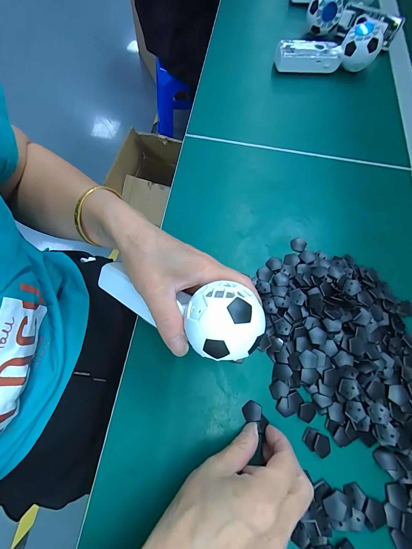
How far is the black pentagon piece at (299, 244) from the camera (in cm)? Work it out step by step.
Opposite edges: (290, 245), (306, 245)
True size ≈ 2.1 cm
Apparent size = 306 - 290 = 16 px
Focal length ≈ 250 px
Depth = focal length * true size / apparent size = 250 * 2.1 / 16 = 32.8 cm
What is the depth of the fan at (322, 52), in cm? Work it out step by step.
Opposite edges: (275, 66), (383, 41)
True size ≈ 19.4 cm
Apparent size = sqrt((383 - 275)^2 + (66 - 41)^2) = 111 px
Depth = focal length * true size / apparent size = 250 * 19.4 / 111 = 43.7 cm
